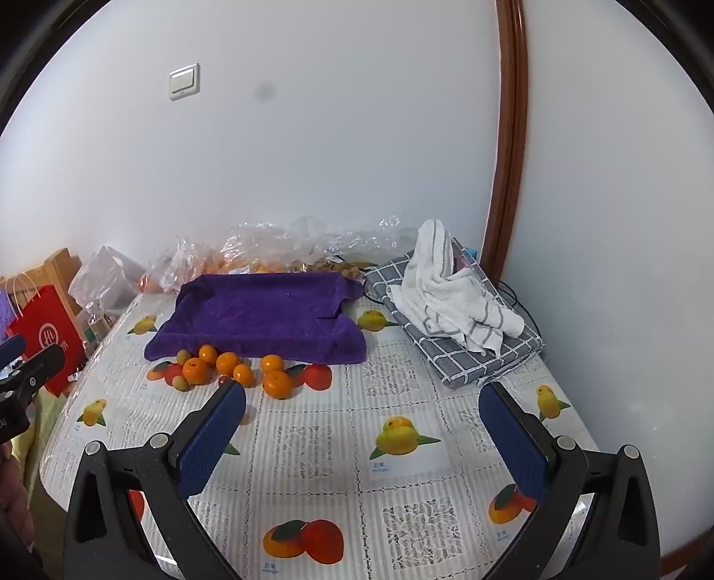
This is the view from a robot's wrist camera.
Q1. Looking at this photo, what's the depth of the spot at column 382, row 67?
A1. Around 44.1 cm.

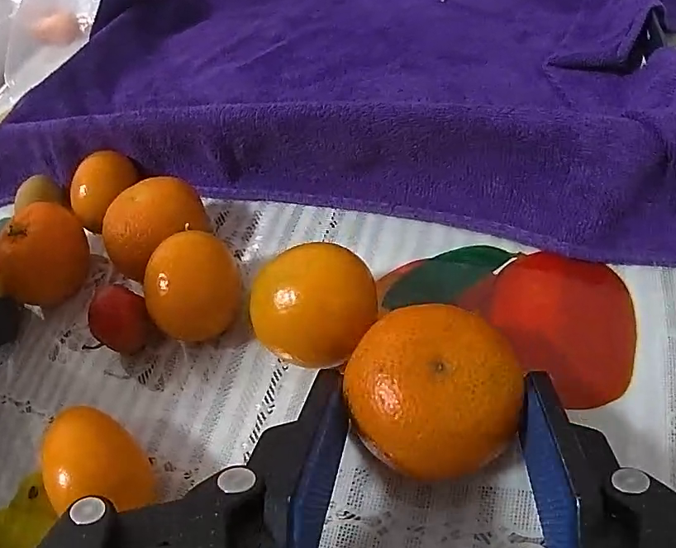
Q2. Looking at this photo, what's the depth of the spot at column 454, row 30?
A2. Around 24.4 cm.

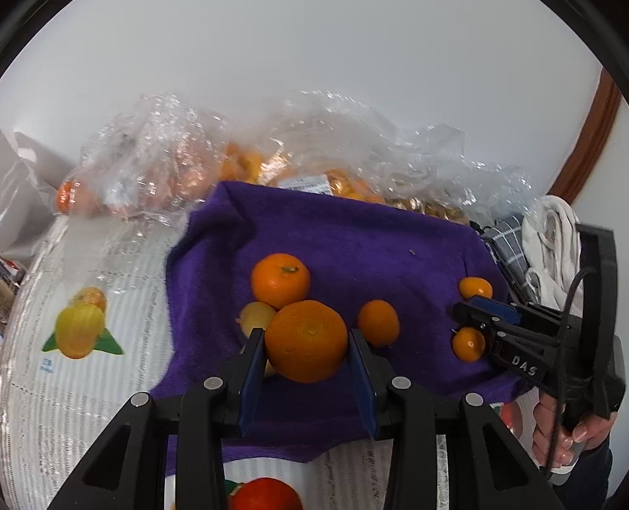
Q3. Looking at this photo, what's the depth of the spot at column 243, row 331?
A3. Around 15.1 cm.

